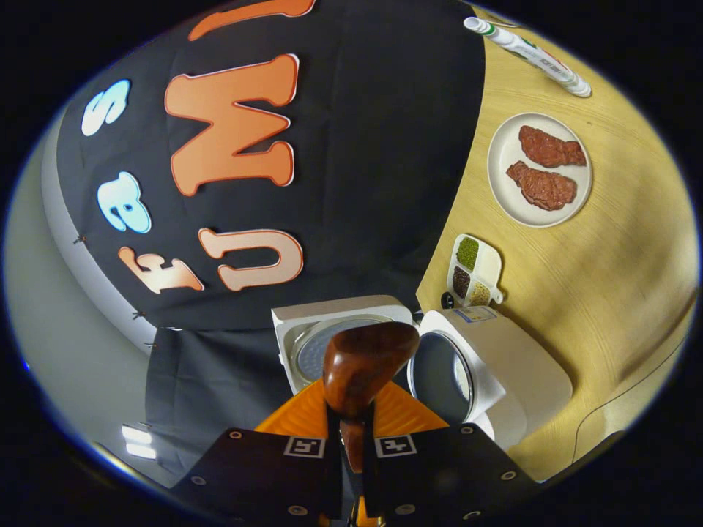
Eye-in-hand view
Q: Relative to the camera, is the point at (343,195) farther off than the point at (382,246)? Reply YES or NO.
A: NO
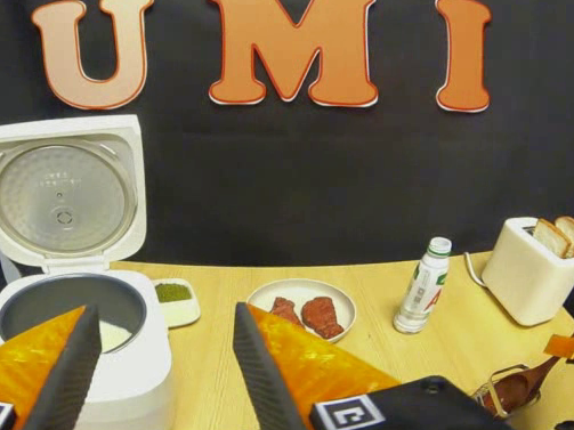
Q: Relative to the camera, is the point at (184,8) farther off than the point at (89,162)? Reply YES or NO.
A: YES
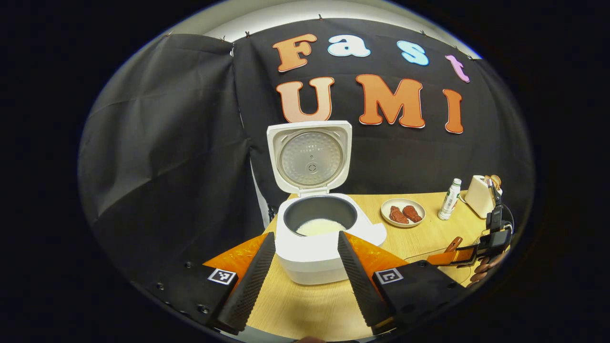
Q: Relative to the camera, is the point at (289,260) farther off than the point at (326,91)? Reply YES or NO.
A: NO
